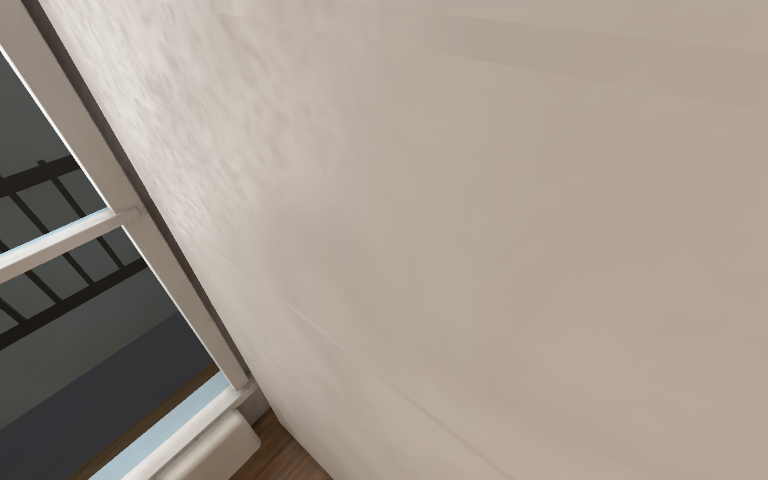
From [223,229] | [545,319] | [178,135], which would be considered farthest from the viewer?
[223,229]

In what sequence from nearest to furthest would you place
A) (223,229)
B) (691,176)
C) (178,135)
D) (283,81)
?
(691,176), (283,81), (178,135), (223,229)

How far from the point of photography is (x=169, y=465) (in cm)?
154.3

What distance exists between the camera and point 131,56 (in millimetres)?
521

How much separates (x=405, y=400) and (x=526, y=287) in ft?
1.216

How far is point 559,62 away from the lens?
0.174 meters

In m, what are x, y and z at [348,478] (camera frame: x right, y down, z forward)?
(-0.147, 0.989, 1.458)

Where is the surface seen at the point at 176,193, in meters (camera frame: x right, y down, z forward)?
(-0.458, -0.103, 0.777)

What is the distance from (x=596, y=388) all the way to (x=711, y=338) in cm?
10.1

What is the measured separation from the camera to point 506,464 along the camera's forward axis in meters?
0.449

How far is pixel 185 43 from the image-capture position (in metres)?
0.399

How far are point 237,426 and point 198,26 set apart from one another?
1.786 meters

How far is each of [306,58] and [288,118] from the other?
2.93 inches

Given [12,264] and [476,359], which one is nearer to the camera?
[476,359]

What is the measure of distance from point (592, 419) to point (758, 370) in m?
0.137

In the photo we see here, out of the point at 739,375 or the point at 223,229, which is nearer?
the point at 739,375

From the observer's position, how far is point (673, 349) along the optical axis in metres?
0.217

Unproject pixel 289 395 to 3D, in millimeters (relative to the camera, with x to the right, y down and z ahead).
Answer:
(-344, 567, 1282)

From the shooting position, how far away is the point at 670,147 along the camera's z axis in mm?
163

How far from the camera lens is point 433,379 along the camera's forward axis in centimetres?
45.2

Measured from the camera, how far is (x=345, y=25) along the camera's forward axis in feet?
0.800

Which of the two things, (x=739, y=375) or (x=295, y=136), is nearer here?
(x=739, y=375)

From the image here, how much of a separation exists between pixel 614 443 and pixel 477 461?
260mm
